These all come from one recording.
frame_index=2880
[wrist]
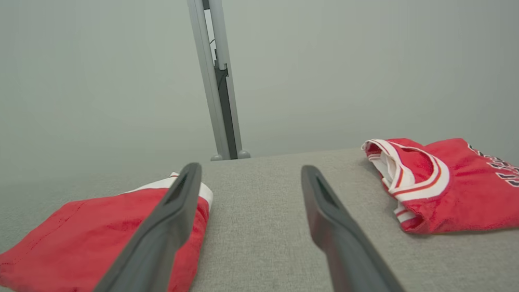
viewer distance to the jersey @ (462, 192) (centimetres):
27
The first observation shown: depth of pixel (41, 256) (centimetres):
19
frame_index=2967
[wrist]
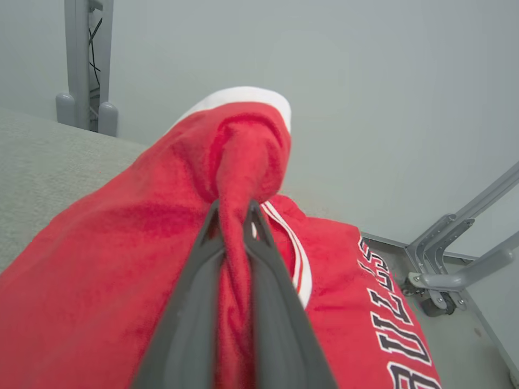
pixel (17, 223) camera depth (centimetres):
16
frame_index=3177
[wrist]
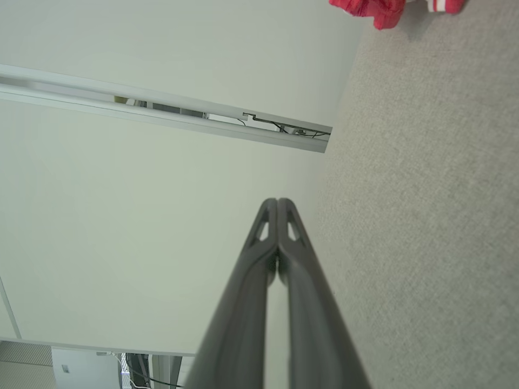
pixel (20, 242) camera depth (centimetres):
90
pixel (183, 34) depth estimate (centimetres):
62
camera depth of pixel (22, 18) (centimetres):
60
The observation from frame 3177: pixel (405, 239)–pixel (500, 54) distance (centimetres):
13
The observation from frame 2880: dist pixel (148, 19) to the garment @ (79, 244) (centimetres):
62
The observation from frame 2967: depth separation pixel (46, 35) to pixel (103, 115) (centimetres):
12
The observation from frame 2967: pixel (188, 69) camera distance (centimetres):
51
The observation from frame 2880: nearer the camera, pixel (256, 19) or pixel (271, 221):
pixel (271, 221)
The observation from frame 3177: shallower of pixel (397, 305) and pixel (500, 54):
pixel (500, 54)
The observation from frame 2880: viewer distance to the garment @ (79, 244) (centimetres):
20
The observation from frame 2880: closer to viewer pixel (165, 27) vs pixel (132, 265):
pixel (132, 265)
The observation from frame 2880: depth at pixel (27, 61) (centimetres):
69
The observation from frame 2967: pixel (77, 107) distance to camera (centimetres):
54
